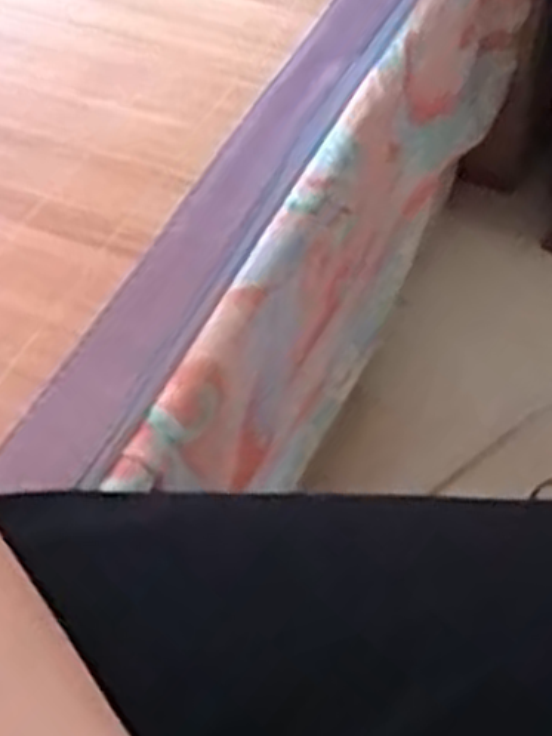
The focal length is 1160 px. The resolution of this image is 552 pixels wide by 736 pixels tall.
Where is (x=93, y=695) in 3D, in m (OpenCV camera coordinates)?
(-0.055, 0.097, 0.363)

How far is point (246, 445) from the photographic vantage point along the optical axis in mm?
684

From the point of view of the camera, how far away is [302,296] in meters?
0.731

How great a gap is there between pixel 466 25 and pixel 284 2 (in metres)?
0.159

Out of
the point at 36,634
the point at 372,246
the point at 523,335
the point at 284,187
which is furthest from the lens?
the point at 523,335

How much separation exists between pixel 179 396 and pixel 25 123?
0.798 ft

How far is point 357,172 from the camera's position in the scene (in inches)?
29.86

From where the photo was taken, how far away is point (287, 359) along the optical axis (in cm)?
72.5

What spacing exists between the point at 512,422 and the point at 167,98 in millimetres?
492

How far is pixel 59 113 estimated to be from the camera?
2.461 ft

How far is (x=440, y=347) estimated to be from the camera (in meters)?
1.108

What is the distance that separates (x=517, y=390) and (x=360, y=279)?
0.313 meters

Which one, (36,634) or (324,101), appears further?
(324,101)

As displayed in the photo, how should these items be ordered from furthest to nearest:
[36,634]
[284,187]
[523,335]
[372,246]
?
[523,335] > [372,246] > [284,187] > [36,634]

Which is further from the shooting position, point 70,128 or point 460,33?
point 460,33

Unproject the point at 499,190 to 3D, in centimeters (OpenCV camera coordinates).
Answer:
(22.6, -17.9, 115.9)

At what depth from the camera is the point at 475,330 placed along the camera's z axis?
3.617ft

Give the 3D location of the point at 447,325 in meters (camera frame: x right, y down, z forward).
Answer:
(0.164, -0.042, 1.111)

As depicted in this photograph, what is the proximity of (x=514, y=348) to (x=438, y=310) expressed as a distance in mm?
79

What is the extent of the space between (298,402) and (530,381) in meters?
0.384

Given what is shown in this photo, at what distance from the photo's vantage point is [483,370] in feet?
3.590

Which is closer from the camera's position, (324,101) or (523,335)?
(324,101)

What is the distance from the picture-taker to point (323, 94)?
74.6 cm
